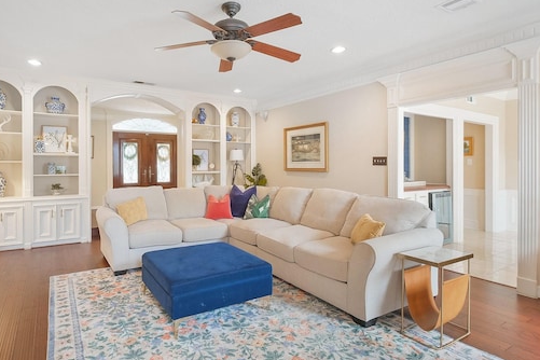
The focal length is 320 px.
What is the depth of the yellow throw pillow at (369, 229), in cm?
275.2
